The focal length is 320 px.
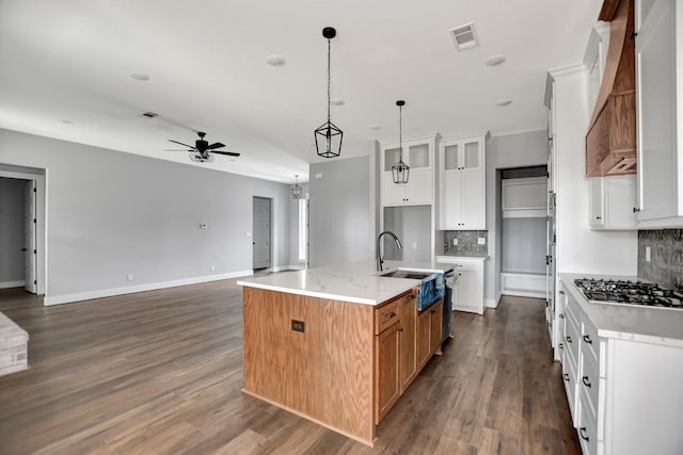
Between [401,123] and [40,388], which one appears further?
[401,123]

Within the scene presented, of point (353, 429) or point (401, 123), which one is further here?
point (401, 123)

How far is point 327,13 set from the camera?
2.29 meters

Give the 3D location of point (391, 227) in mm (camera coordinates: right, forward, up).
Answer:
(901, 5777, 0)

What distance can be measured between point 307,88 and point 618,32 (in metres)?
2.62

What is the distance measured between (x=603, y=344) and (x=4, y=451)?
10.7 ft

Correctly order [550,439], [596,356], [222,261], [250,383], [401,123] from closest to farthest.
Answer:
[596,356] → [550,439] → [250,383] → [401,123] → [222,261]

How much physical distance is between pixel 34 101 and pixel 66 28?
217 centimetres

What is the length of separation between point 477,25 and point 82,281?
7043 mm

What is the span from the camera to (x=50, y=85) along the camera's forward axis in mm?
3459

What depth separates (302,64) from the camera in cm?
299

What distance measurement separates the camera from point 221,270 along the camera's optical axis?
8.30 metres

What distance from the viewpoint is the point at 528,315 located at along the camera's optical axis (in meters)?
4.72

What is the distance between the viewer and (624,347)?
1.30m

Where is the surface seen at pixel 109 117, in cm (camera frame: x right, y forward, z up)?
(-324, 444, 153)

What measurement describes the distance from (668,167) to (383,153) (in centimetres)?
436

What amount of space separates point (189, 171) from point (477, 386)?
725 centimetres

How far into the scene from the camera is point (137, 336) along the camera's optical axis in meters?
3.88

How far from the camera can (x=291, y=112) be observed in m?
4.26

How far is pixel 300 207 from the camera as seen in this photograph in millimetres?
10289

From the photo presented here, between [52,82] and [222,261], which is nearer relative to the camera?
[52,82]

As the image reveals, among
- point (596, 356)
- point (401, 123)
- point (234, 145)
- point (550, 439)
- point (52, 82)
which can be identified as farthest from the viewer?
point (234, 145)

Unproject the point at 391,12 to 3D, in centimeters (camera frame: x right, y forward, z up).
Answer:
(36, 228, 155)
